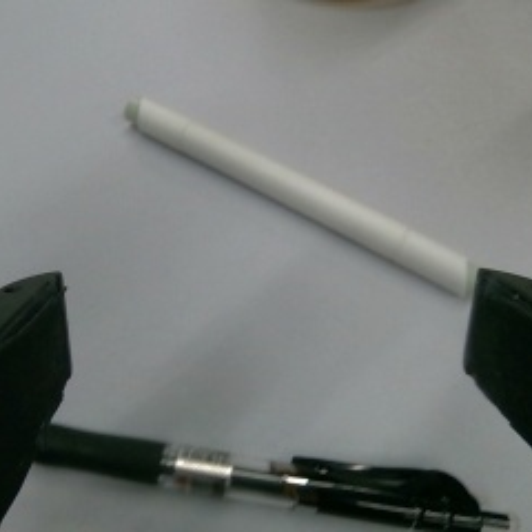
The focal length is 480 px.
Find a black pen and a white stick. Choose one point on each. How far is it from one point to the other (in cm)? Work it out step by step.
Black pen: at (417, 499), depth ≈ 12.6 cm
White stick: at (369, 227), depth ≈ 16.5 cm
Offset across the image ≈ 7.5 cm
Depth offset = 16.5 - 12.6 = 3.9 cm
Total distance = √(offset across the image² + depth offset²) = √(7.5² + 3.9²) = 8.5 cm
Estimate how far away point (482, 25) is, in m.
0.232
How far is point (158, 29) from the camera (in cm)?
22.9
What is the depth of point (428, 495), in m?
0.126
